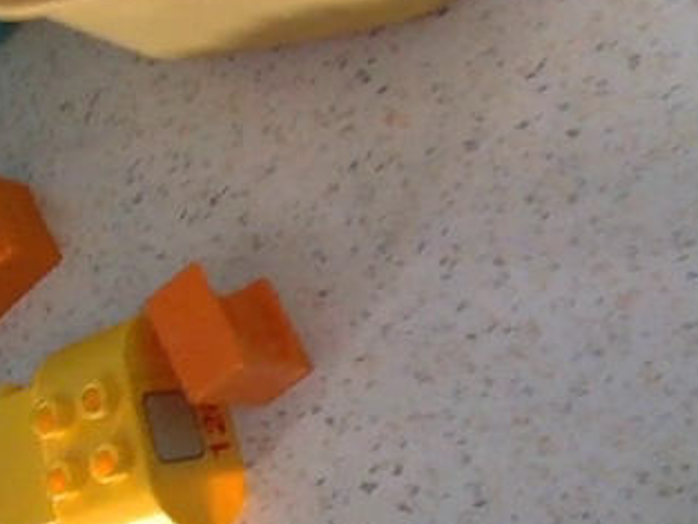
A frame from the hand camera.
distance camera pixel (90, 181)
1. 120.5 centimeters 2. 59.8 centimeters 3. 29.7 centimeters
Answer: 3
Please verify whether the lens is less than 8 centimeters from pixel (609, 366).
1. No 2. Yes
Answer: 1
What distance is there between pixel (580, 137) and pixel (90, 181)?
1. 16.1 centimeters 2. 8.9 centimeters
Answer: 1
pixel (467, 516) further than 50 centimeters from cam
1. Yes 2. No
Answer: 2
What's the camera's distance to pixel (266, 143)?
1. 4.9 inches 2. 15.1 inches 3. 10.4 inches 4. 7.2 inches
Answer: 3
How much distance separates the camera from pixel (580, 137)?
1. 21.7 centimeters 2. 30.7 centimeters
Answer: 1
